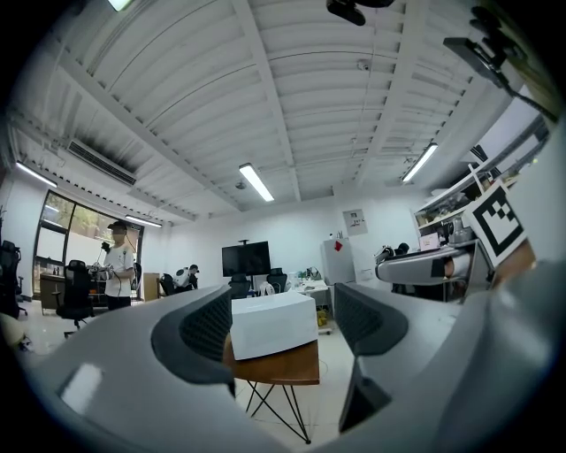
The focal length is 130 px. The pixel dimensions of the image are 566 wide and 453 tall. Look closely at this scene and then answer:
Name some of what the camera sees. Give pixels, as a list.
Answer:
- microwave [271, 324]

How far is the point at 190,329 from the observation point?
0.04 meters

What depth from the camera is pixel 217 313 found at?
6.2 centimetres

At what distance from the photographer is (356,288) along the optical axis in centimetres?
6.7

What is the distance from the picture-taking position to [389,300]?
48 mm

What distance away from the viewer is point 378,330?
0.04m

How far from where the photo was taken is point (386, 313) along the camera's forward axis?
0.04m

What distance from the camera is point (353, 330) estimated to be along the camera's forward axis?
5.9 cm

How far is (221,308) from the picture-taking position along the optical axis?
0.07 metres
